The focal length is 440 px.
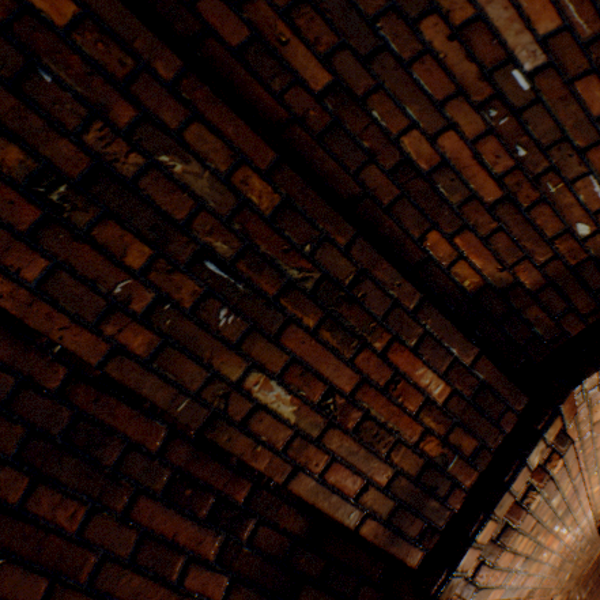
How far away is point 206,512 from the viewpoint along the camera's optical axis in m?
1.50

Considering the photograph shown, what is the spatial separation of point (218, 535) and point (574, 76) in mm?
1934

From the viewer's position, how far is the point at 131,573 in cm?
139

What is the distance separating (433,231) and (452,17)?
27.8 inches

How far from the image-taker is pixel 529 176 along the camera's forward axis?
152 cm

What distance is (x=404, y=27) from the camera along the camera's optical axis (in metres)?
1.30

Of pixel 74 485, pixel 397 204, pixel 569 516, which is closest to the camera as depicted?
pixel 74 485

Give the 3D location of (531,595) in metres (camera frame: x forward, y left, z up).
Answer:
(3.19, -1.67, -2.11)

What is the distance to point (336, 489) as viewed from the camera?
1.56 meters

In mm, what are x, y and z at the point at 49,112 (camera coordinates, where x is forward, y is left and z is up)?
(1125, 636, 484)

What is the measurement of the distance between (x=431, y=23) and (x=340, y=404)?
4.20ft

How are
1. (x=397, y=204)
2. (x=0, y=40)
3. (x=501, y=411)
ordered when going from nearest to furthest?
(x=0, y=40) < (x=397, y=204) < (x=501, y=411)

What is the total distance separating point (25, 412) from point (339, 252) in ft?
3.33

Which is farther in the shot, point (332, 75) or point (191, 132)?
point (332, 75)

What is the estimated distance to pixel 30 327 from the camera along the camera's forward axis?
1288 mm

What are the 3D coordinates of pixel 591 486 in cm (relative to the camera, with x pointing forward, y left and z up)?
(367, -248, -157)

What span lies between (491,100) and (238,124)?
0.86 m

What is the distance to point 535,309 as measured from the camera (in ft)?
5.79

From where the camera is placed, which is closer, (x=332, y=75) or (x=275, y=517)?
(x=332, y=75)

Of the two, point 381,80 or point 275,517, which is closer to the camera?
point 381,80

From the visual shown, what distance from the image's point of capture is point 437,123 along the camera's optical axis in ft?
4.70

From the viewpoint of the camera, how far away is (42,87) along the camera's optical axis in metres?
1.11

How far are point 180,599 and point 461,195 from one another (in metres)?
1.63
